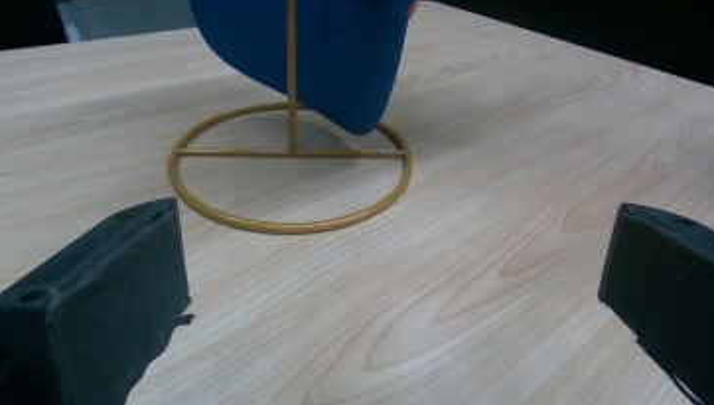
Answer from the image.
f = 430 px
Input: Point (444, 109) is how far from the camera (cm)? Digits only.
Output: 37.3
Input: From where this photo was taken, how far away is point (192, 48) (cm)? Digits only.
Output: 45.8
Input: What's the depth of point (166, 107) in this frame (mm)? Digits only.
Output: 343
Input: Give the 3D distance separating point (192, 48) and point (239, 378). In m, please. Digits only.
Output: 0.399
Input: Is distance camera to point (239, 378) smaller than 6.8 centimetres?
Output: no
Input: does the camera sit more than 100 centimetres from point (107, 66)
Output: no
